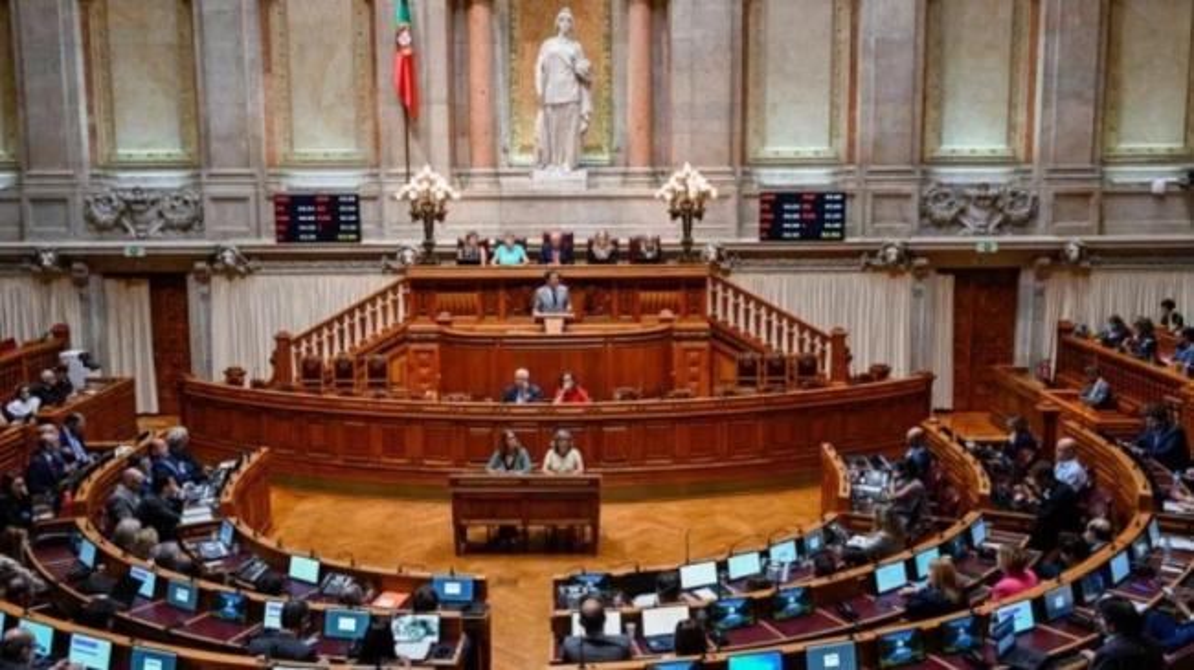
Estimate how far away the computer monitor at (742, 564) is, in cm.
889.8
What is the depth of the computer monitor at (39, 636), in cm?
721.5
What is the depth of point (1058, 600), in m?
7.590
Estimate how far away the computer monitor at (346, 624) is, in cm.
775.0
